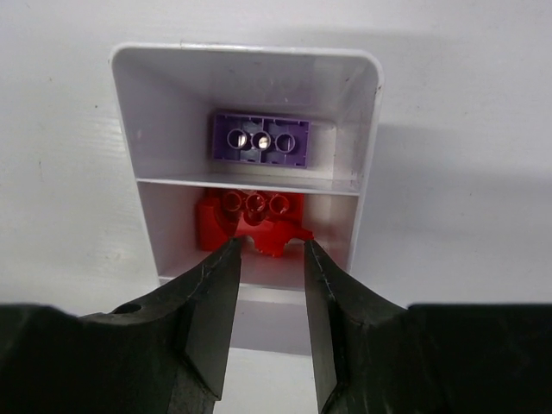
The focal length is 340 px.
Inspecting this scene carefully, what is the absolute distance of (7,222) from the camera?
0.883 feet

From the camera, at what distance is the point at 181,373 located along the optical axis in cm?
7.0

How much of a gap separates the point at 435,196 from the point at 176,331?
22.3 centimetres

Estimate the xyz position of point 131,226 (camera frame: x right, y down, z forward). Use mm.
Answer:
(-118, 16, 262)

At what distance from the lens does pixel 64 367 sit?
1.53 inches

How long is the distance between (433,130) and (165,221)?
7.46 inches

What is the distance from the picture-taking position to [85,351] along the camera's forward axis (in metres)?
0.043

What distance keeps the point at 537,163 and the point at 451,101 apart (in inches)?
2.97

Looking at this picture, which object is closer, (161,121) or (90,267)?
(161,121)

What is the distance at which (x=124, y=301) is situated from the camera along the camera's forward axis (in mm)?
270

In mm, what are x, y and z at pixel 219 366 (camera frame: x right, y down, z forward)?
(-21, 52, 109)

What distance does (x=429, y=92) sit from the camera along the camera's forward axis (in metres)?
0.236

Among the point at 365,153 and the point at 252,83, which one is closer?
the point at 365,153

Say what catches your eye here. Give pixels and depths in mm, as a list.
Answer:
- red bricks (254, 220): 218 mm

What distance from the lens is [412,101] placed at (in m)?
0.238

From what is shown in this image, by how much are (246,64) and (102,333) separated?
4.22 inches

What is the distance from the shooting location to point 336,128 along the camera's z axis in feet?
0.778

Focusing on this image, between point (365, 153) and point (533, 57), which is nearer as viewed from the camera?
point (365, 153)
